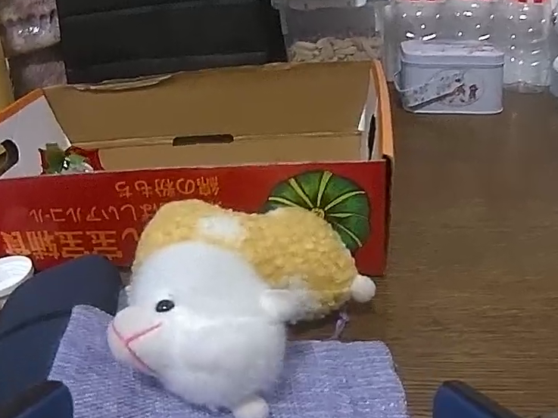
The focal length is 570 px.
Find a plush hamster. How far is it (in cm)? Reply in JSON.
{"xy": [288, 245], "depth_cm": 24.8}
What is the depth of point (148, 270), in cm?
22.0
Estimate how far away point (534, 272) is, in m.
0.295
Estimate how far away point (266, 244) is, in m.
0.243
